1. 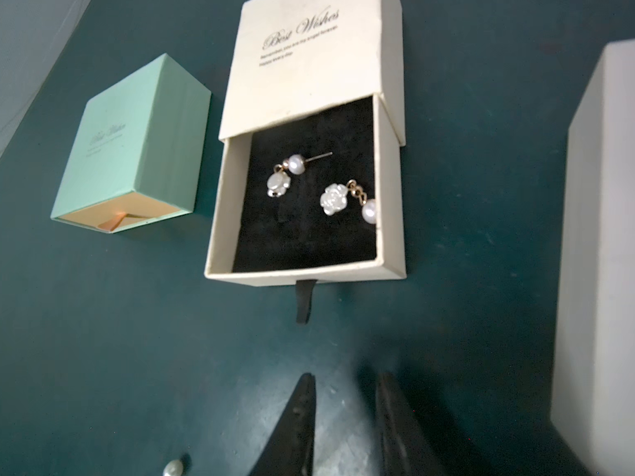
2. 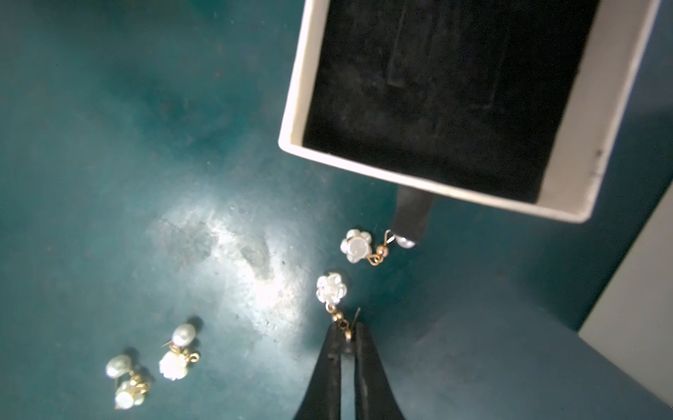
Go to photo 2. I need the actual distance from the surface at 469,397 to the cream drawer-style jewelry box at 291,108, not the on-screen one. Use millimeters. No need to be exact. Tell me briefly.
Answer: Just about 126 mm.
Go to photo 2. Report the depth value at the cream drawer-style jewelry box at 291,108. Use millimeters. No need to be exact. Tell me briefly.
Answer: It's 57 mm away.
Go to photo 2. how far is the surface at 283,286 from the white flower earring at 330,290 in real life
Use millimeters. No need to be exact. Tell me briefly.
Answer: It's about 21 mm.
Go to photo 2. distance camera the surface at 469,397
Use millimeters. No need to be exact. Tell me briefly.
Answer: Roughly 100 mm from the viewpoint.
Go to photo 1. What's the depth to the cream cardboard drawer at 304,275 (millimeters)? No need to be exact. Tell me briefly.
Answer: Its depth is about 103 mm.
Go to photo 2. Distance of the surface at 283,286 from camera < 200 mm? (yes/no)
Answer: yes
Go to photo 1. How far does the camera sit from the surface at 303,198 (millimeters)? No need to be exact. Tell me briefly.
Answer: The surface at 303,198 sits about 123 mm away.
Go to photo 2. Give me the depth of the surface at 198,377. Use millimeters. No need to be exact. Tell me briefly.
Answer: About 108 mm.
